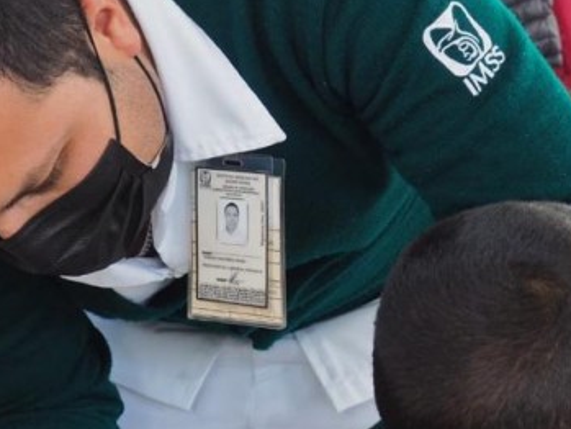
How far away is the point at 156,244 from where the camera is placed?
178 centimetres

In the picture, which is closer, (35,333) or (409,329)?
(409,329)

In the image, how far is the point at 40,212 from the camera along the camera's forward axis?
5.19 feet

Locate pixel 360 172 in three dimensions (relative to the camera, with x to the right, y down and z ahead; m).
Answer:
(0.08, -0.05, 1.88)

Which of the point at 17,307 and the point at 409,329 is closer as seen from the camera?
the point at 409,329

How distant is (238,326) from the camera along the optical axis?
1959 millimetres

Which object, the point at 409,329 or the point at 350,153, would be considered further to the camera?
the point at 350,153

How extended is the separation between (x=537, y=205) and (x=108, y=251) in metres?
0.44

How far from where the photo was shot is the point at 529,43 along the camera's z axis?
5.69 ft

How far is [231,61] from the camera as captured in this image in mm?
1739

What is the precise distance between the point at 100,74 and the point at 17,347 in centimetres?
49

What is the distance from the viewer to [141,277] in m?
1.79

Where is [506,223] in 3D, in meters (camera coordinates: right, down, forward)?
(0.19, 0.01, 1.45)

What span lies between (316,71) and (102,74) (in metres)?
0.25

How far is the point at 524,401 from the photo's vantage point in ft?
4.62

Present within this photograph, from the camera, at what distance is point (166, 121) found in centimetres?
169

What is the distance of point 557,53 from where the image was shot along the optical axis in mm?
4788

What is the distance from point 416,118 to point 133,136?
10.7 inches

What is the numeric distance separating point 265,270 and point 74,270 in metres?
0.19

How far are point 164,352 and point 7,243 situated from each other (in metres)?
0.46

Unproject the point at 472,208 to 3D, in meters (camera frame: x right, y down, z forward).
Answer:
(0.18, -0.01, 1.62)
